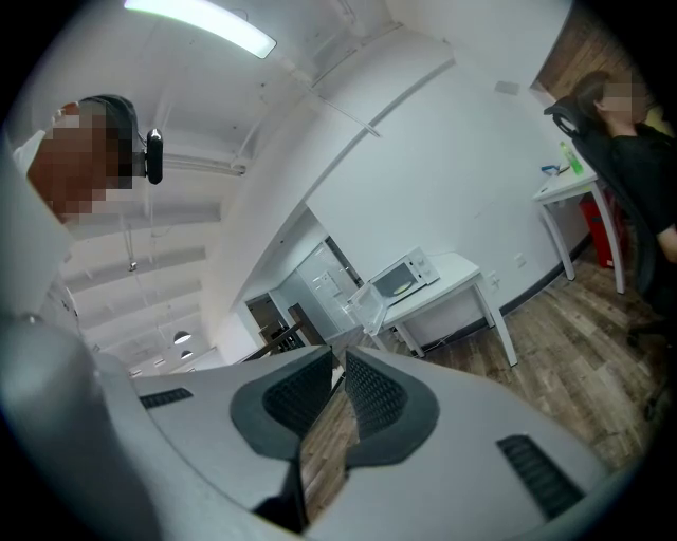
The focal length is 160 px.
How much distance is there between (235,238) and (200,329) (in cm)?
580.8

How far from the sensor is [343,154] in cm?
139.1

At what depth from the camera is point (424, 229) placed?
1.239 m

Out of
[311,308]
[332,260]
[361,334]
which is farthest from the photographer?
[311,308]

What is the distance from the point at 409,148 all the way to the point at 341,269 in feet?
10.148

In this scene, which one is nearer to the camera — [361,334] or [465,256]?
[465,256]

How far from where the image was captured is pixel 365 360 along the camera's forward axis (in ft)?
0.277

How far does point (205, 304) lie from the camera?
443.7 centimetres

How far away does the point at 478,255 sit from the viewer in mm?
1063

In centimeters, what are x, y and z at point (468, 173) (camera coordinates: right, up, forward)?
(104.3, 76.3, 95.1)

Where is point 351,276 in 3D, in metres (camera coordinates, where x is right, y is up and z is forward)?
(0.355, -0.171, 3.888)

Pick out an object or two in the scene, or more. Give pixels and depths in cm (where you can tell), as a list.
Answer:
- brick wall (577, 48)
- white table (457, 278): 74.7 cm
- strip light (201, 25)
- microwave (398, 278): 110.8 cm
- person (635, 159)

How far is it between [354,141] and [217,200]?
260.4cm

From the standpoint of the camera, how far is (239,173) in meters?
2.056

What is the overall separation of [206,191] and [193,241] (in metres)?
1.482

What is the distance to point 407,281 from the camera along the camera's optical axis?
108.7cm

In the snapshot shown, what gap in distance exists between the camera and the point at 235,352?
4.508m

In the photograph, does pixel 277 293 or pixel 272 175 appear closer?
pixel 272 175
